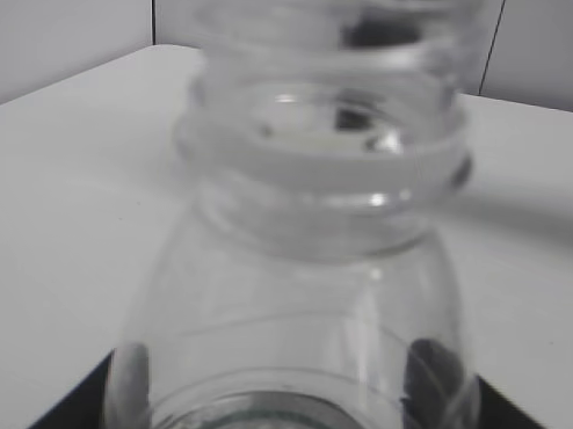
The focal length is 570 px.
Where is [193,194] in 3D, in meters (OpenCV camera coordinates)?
(-0.063, -0.014, 0.385)

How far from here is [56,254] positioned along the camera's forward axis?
313 mm

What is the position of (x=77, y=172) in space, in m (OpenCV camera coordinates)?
(-0.146, -0.030, 0.394)

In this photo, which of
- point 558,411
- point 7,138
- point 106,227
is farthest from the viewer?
point 7,138

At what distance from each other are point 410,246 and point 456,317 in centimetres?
6.6

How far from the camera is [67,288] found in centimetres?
29.1

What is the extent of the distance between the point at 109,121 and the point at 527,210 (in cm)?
33.2

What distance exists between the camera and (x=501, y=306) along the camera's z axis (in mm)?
318

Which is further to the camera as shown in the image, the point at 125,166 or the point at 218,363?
the point at 125,166

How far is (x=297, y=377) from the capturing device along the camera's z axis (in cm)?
25.9

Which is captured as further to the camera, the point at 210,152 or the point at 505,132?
the point at 505,132

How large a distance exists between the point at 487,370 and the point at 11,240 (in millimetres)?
261

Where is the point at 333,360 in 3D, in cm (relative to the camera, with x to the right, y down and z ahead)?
(2.2, 6.9, 27.2)

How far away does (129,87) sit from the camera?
21.28 inches

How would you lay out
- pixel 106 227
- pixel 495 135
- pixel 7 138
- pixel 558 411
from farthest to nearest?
pixel 495 135 > pixel 7 138 > pixel 106 227 > pixel 558 411

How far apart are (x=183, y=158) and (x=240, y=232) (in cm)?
10.5

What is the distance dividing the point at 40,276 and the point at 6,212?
70mm

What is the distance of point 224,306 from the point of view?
0.29 m

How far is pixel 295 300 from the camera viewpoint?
304mm

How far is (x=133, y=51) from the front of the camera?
658 mm

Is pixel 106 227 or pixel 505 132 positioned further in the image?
pixel 505 132

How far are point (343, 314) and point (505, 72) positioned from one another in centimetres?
42.4

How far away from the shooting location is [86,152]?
0.42 m
